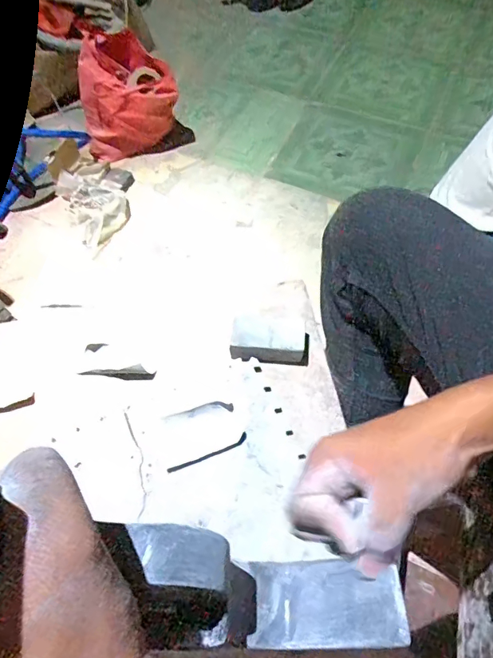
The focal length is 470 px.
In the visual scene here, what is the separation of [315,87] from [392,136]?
29.1cm

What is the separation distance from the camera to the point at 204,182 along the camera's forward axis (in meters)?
1.248

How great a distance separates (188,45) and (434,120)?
81.3cm

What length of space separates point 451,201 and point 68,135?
0.964m

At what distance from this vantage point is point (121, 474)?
0.524m

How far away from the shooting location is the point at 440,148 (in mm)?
1288

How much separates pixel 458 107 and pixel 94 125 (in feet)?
3.529

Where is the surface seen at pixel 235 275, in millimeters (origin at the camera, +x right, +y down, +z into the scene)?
(-28, -142, 1231)

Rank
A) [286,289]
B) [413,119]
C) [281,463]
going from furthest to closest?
1. [413,119]
2. [286,289]
3. [281,463]

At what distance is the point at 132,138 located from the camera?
129.9 centimetres

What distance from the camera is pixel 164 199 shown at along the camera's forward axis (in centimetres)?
127.4

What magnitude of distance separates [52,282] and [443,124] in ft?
4.038

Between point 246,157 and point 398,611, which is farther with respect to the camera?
point 246,157

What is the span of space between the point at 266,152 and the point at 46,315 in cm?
74.6

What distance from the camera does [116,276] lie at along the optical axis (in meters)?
1.171

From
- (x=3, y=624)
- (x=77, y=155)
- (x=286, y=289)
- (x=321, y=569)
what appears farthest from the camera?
(x=77, y=155)

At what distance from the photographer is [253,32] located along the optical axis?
5.127 feet

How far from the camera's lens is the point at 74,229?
1.203 meters

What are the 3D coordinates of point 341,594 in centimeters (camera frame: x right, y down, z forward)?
(5.3, 15.0, 26.3)

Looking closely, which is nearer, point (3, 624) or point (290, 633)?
point (3, 624)

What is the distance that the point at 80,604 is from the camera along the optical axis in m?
0.153

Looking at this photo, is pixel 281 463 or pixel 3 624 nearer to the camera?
pixel 3 624

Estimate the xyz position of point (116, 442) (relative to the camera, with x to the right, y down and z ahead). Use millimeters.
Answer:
(-152, 133, 544)
